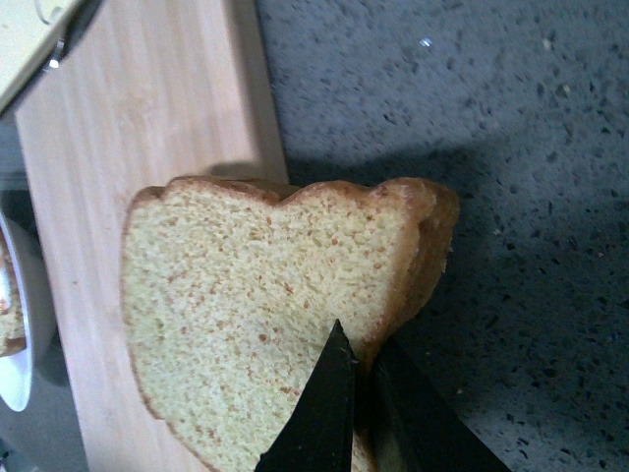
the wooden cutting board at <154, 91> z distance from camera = 7 inches
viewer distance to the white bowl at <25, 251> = 11 inches
